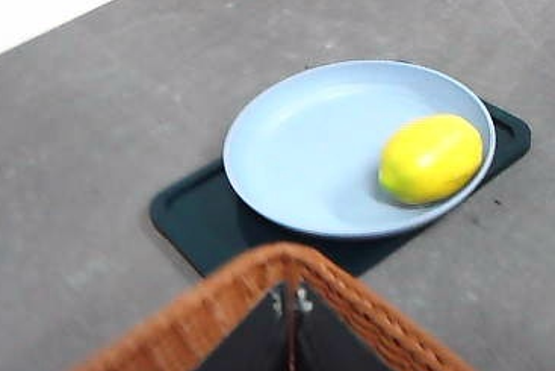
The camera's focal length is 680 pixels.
Is the lemon skinnier than 33 millimetres?
a: No
b: Yes
a
To reach the plate at pixel (301, 150), does the lemon need to go left or right, judging by the image?
a: left
b: right
a
